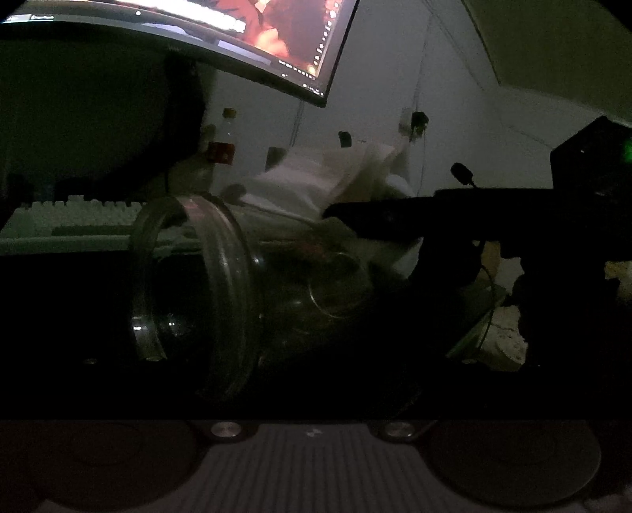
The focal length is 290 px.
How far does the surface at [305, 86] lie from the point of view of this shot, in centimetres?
It's 42.0 centimetres away.

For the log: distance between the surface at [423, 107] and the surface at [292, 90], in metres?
Estimated: 0.989 metres.

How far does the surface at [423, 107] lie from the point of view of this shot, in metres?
1.112 metres or so.

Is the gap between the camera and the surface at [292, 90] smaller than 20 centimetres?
no

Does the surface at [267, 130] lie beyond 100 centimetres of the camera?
no

